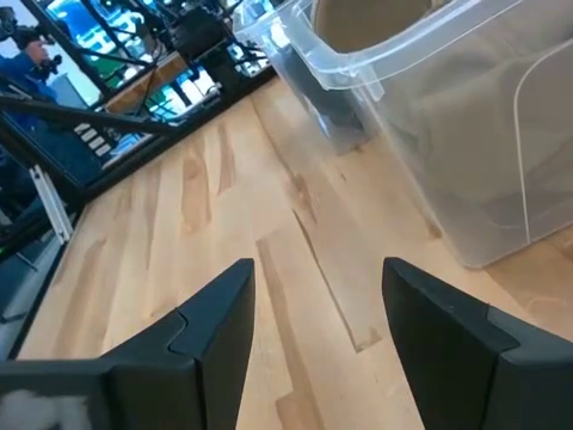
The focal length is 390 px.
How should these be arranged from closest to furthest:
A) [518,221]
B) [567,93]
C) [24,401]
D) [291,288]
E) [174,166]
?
1. [24,401]
2. [567,93]
3. [518,221]
4. [291,288]
5. [174,166]

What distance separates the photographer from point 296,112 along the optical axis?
52.3cm

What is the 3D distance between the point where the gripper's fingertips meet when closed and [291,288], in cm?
18.8

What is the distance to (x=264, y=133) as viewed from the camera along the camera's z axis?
0.54 meters

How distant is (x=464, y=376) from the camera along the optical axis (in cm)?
6.6

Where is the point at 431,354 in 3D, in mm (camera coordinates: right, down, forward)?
(29, 28, 78)

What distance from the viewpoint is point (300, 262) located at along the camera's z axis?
309mm

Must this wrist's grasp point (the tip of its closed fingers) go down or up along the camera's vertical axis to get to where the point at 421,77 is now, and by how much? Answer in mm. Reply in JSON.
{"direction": "up", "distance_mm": 72}

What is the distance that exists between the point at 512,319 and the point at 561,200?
171mm

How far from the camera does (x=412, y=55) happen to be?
13.4cm

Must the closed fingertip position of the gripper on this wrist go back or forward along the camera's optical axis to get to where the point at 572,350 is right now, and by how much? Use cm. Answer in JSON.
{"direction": "back", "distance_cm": 5.1}

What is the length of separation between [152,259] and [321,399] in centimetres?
28.9

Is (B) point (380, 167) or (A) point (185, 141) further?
(A) point (185, 141)

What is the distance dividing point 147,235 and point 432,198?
0.40 m

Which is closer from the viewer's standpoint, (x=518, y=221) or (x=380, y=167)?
(x=518, y=221)

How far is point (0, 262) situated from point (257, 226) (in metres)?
0.68

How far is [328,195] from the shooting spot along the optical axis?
0.35m

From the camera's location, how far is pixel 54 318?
465 millimetres

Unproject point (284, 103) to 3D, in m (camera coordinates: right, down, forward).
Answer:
(-0.003, -0.164, 0.570)

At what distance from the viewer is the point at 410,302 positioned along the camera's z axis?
0.09 meters

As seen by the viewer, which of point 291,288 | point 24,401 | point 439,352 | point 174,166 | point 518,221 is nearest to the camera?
point 24,401

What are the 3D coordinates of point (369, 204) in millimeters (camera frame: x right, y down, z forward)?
(67, -8, 315)

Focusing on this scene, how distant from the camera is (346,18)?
0.25 metres

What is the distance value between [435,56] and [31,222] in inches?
32.54

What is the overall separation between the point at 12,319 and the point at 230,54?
307.4 cm

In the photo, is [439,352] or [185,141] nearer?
[439,352]

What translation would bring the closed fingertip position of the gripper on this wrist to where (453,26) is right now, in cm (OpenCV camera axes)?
(4.5, -8.3, 2.2)
